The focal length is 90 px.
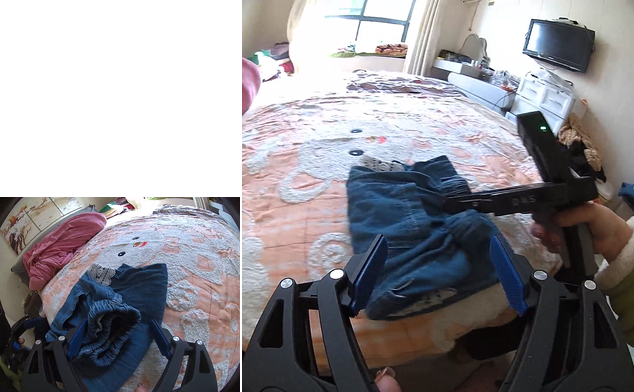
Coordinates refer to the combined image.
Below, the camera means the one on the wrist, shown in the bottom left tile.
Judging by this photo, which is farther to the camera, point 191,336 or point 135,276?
point 135,276

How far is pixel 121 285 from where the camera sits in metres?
0.16

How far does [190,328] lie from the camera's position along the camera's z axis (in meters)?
0.09

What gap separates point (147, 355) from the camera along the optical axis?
3.76 inches

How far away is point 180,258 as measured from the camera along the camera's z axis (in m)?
0.16

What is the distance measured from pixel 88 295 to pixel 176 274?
163mm

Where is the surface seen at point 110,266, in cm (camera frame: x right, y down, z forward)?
(-2.4, -8.4, 25.6)

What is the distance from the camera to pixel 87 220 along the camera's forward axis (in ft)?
1.97

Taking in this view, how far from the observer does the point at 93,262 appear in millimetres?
341

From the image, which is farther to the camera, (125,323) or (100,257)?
(100,257)

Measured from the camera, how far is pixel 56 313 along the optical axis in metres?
0.26

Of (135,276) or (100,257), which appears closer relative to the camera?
(135,276)

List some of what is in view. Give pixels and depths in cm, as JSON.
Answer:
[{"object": "nubbly fleece bedspread", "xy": [195, 272], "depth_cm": 13.0}]

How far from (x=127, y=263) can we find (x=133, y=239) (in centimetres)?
16.1

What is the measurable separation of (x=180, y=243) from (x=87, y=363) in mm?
337

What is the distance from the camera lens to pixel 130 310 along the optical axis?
100mm

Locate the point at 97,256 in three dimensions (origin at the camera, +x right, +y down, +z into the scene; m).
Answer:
(-0.094, -0.167, 0.358)

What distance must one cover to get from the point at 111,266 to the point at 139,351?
0.22m
